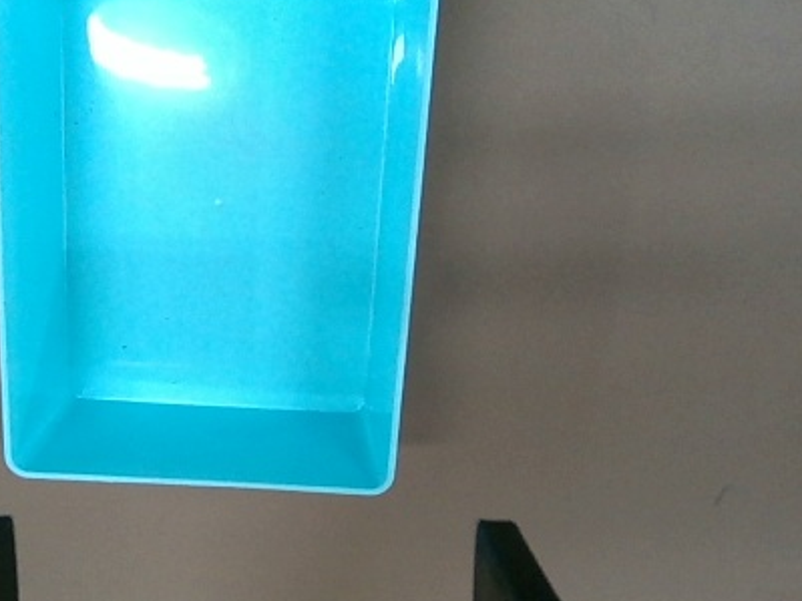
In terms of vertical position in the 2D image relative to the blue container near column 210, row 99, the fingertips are further down.
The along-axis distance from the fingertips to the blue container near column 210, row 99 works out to 37.6 cm.
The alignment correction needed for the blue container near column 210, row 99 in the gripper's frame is 4.7 cm left and 14.5 cm up.
